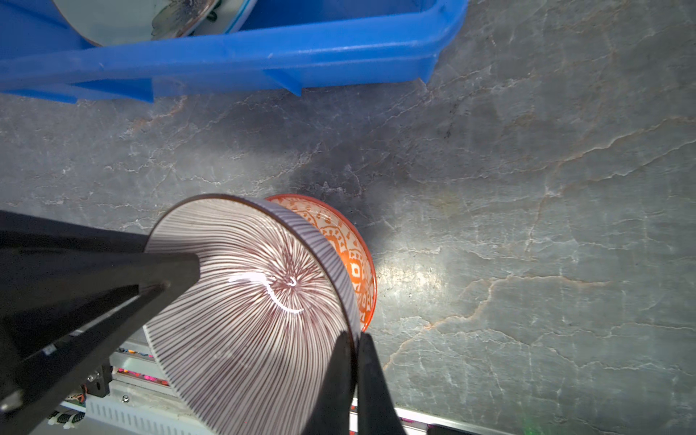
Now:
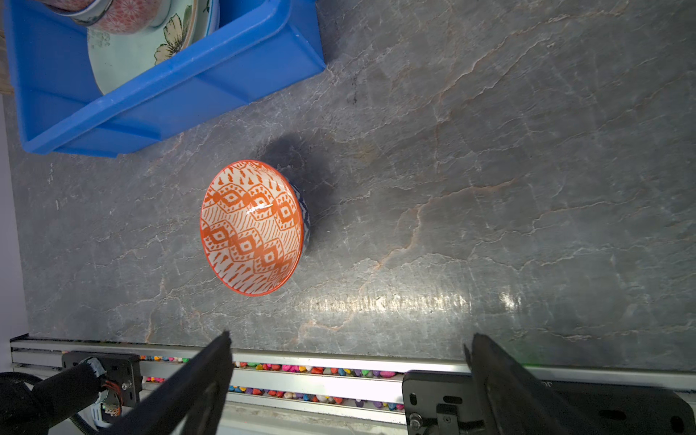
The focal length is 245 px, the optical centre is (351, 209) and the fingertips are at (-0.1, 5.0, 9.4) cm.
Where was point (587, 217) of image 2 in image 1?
[667, 338]
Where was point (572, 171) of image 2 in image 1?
[673, 291]
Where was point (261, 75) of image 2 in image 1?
[343, 74]
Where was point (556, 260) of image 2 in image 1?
[621, 367]
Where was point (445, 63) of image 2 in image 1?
[578, 126]
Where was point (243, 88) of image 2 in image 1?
[303, 79]
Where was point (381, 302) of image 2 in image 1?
[423, 361]
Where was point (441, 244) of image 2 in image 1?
[507, 323]
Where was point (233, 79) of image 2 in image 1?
[301, 71]
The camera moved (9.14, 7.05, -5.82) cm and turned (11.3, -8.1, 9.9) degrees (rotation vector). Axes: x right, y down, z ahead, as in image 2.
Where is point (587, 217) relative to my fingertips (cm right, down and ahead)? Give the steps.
In image 1: (667, 338)
Lens distortion: small
Without the rotation = (667, 338) rotated by (-11.3, 8.1, -9.9) degrees = (872, 367)
Shift in x = 872 - 587 = 285 px
Pixels from centre = 872 - 351 = 521 px
Depth = (focal length * move right - pixels from centre * move ahead) / shift = (245 * 9.14 - 521 * (-5.82)) / 285 = (2239.3 - (-3032.22)) / 285 = 5271.52 / 285 = 18.5 cm
Right of the camera = (x - centre x) * depth / focal length = (587 - 351) * 18.5 / 245 = 17.8 cm
Down from the camera = (y - centre y) * depth / focal length = (217 - 209) * 18.5 / 245 = 0.6 cm
Offset = (right, down, depth) - fingertips = (17.8, 0.6, 18.5) - (-0.1, 5.0, 9.4) = (17.9, -4.4, 9.1) cm
Would the fingertips close on that exact spot? no
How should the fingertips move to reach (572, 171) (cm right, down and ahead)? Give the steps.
In image 1: (673, 291)
Lens distortion: small
Without the rotation = (673, 291) rotated by (-11.3, 8.1, -9.9) degrees = (844, 296)
Shift in x = 844 - 572 = 272 px
Pixels from centre = 844 - 351 = 493 px
Depth = (focal length * move right - pixels from centre * move ahead) / shift = (245 * 9.14 - 493 * (-5.82)) / 272 = (2239.3 - (-2869.26)) / 272 = 5108.56 / 272 = 18.8 cm
Right of the camera = (x - centre x) * depth / focal length = (572 - 351) * 18.8 / 245 = 17.0 cm
Down from the camera = (y - centre y) * depth / focal length = (171 - 209) * 18.8 / 245 = -2.9 cm
Offset = (right, down, depth) - fingertips = (17.0, -2.9, 18.8) - (-0.1, 5.0, 9.4) = (17.1, -7.9, 9.4) cm
Would the fingertips close on that exact spot? no
